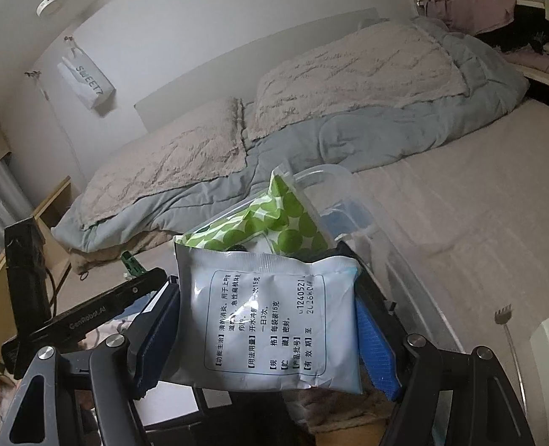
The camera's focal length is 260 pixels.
**Where along the depth axis is the white printed sachet at [263, 318], counting from the camera? Answer in a sentence.**
It's roughly 99 millimeters from the lens.

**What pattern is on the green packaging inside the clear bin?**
It has darker green round spots on a lighter green background.

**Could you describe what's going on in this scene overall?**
A black gripper is holding a packet with Chinese text over a clear plastic bin that has more items in it. Behind it is a bed with a padded headboard, pillows and grey bedding, seen at a tilt. Another black robotic device stands on the left side.

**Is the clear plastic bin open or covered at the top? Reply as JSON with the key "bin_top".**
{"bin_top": "open"}

**farther from camera: pixel [347, 119] or pixel [63, 265]? Tell me briefly.**
Pixel [63, 265].

